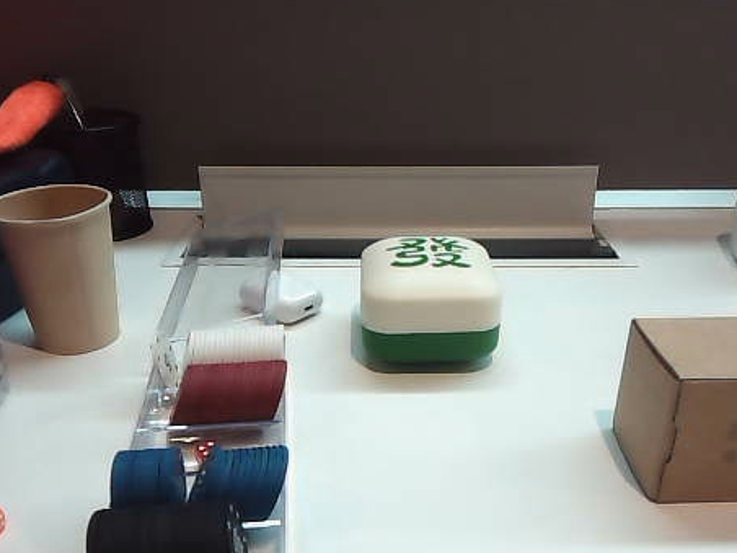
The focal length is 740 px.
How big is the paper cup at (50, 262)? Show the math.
Real size ≈ 10.8 cm
Edges: (46, 187), (57, 353)
Size in the image = sqrt((57 - 46)^2 + (353 - 187)^2) = 166 px
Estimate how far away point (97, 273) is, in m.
0.467
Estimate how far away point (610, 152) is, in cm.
70.3
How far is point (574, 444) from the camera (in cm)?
39.3
